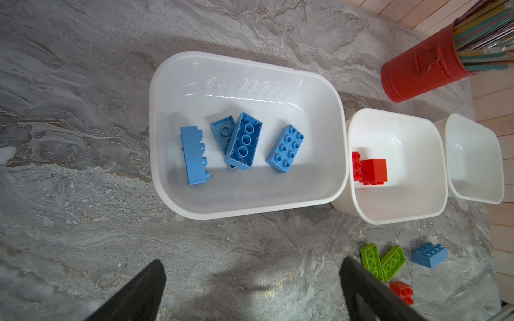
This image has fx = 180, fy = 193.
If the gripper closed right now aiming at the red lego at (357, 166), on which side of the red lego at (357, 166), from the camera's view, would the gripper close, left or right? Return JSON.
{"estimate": "left"}
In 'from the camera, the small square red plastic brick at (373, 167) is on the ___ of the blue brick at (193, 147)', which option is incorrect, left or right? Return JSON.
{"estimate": "left"}
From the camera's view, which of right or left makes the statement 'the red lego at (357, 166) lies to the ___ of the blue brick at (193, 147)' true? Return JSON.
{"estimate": "right"}
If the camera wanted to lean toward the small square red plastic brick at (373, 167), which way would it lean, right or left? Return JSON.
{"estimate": "right"}
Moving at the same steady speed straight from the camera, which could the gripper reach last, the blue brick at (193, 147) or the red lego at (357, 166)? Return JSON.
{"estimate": "the red lego"}
